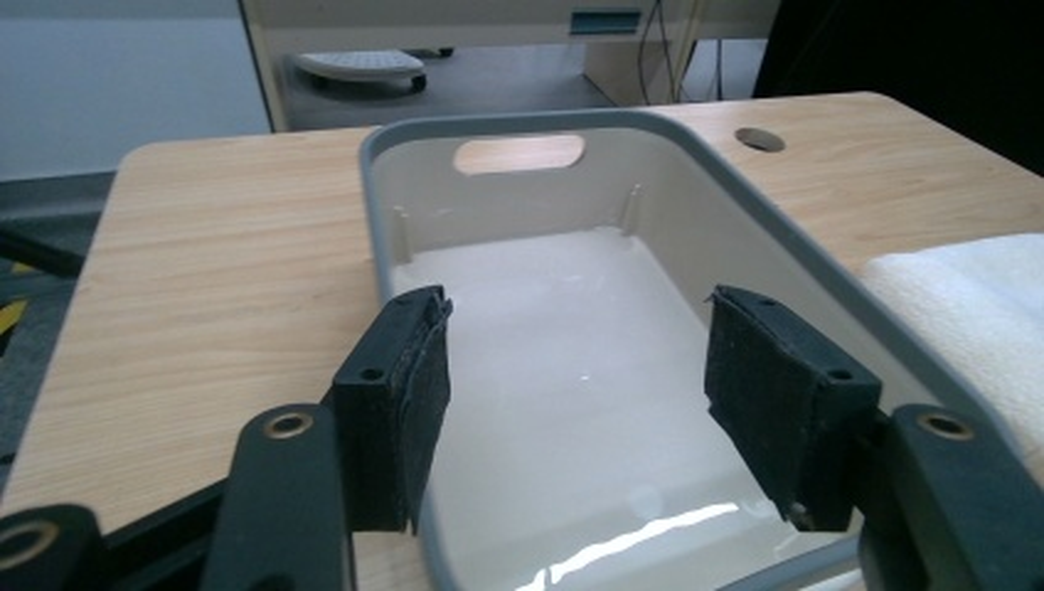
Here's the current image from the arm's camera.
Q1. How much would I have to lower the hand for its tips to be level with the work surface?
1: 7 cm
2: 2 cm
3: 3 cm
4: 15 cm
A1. 4

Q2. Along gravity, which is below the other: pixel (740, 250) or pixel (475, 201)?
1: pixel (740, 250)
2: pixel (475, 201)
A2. 2

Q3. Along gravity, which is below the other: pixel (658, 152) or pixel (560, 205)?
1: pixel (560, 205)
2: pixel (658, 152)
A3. 1

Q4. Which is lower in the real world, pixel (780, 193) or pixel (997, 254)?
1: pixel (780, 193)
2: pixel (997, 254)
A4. 1

